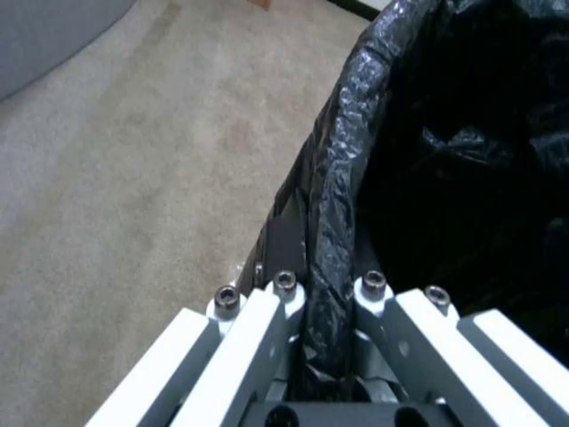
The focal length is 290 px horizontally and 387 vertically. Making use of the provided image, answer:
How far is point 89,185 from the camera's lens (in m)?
0.516

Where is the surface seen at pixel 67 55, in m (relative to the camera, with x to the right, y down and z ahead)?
(-0.503, -0.271, 0.657)

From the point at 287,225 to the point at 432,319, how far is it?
0.194 feet

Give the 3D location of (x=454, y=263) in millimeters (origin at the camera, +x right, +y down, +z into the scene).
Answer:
(126, 29, 216)

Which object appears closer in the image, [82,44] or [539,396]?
[539,396]

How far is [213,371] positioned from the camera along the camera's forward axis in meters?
0.068

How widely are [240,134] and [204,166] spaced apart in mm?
131

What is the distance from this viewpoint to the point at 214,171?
628 millimetres

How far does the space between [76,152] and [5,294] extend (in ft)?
0.747

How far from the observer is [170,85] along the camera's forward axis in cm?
73.0

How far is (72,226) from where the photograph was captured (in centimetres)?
46.9

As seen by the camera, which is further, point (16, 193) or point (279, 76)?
point (279, 76)

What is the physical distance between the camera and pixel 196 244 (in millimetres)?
524

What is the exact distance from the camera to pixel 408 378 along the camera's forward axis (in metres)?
0.080

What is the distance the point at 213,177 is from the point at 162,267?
191 millimetres

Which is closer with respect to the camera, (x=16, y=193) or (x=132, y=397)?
(x=132, y=397)

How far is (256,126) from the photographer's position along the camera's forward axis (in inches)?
29.45

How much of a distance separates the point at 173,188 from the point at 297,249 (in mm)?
516

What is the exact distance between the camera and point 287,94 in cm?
87.4

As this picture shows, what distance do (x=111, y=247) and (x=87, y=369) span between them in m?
0.149

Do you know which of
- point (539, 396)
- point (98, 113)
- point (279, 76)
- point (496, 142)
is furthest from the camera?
point (279, 76)

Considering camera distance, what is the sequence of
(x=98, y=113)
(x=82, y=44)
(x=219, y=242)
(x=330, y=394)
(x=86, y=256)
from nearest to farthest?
(x=330, y=394) → (x=86, y=256) → (x=219, y=242) → (x=98, y=113) → (x=82, y=44)

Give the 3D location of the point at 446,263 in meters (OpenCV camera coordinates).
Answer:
(0.121, 0.028, 0.216)
